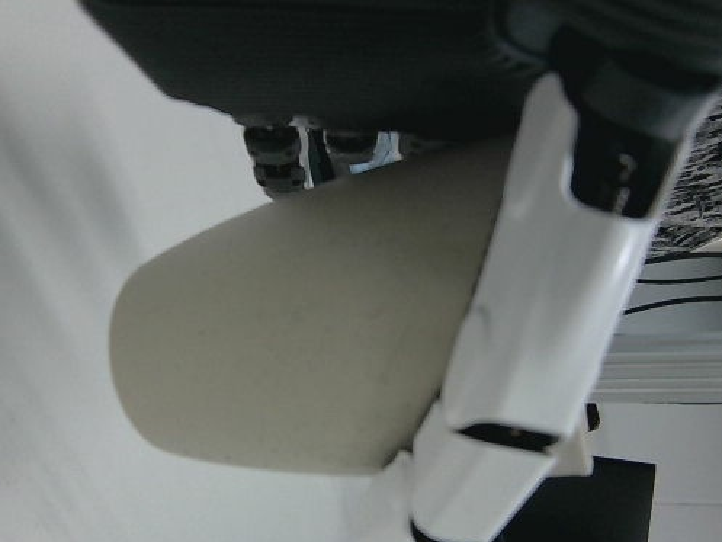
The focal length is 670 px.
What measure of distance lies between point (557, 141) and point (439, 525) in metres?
0.06

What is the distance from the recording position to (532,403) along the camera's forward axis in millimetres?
86

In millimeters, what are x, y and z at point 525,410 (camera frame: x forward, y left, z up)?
(86, -21, -18)

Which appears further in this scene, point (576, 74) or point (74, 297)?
point (74, 297)

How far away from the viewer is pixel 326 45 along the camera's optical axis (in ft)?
0.29

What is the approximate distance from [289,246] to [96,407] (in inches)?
8.48

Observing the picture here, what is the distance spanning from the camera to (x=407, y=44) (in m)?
0.09

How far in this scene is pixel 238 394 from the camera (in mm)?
125

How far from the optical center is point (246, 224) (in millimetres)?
139

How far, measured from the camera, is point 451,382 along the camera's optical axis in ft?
0.31

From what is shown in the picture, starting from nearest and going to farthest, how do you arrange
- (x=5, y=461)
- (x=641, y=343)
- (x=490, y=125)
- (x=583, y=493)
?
(x=490, y=125), (x=5, y=461), (x=641, y=343), (x=583, y=493)

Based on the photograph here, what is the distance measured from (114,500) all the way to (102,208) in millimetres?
138

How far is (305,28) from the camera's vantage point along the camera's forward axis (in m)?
0.08

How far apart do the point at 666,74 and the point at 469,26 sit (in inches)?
0.90

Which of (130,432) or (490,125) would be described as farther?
(130,432)

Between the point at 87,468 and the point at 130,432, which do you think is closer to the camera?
the point at 87,468

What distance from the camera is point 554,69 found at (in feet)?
0.26

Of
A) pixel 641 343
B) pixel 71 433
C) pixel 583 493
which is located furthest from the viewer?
pixel 583 493

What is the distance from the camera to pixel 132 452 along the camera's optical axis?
1.068ft

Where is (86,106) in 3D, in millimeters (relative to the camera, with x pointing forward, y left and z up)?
(308, 126, 75)

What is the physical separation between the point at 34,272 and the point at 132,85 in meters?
0.12

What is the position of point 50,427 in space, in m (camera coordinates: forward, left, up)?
(0.273, 0.128, -0.065)
